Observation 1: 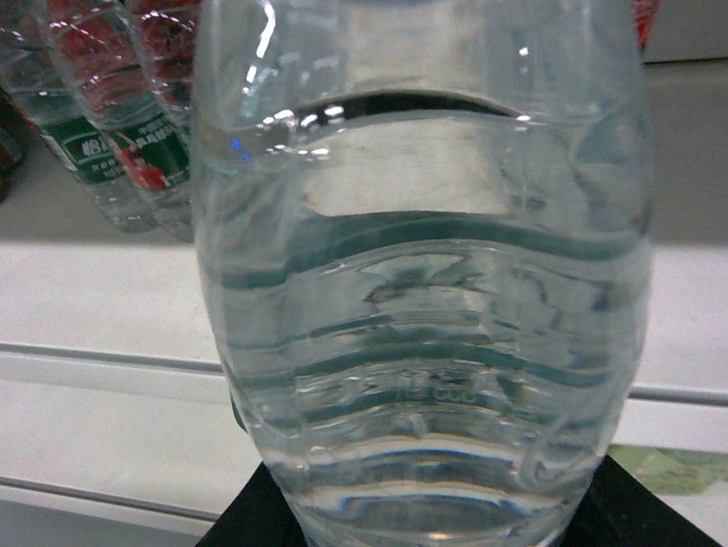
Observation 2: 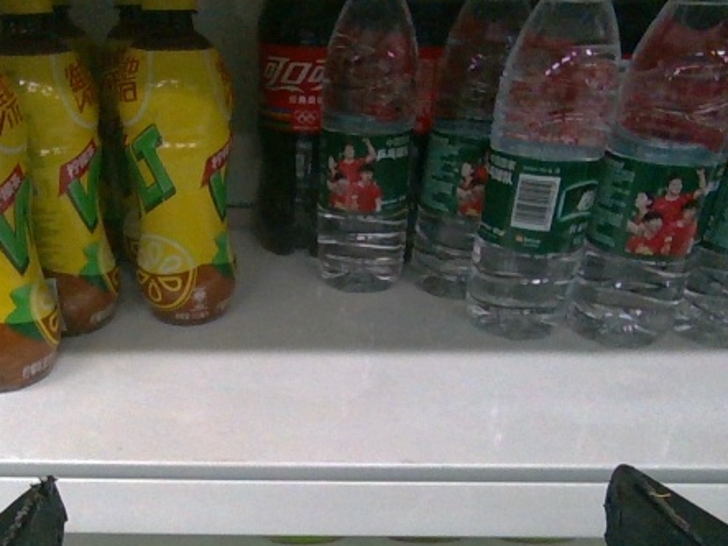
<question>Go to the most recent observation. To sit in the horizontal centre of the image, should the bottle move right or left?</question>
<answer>left</answer>
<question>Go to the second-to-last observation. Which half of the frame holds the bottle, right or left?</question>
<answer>left</answer>
